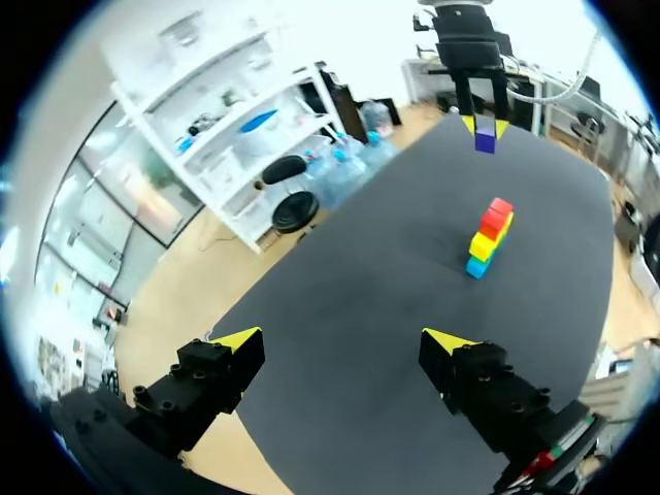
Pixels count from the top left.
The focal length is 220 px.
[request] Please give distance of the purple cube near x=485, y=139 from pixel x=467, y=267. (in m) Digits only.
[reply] 0.211
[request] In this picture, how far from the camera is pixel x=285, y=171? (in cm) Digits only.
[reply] 117.8
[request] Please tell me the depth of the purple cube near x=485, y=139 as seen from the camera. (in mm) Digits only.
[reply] 222
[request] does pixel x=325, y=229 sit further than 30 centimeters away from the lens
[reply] yes
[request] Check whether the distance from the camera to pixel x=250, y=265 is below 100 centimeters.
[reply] no
